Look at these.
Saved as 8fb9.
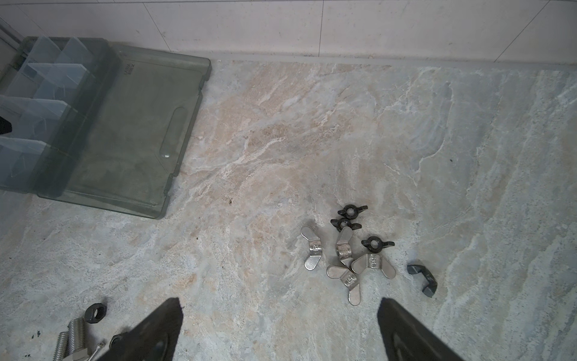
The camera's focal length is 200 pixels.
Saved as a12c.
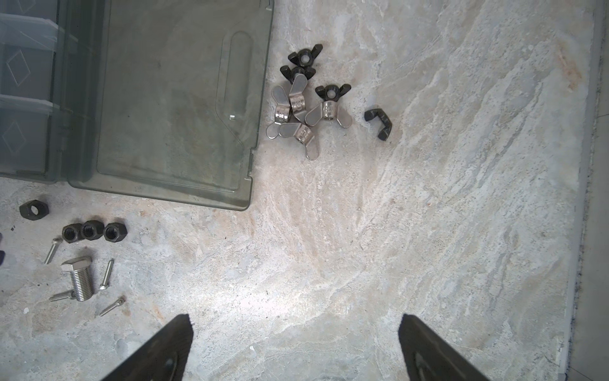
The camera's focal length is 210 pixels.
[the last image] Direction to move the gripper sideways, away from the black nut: right.
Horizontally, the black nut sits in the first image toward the left.
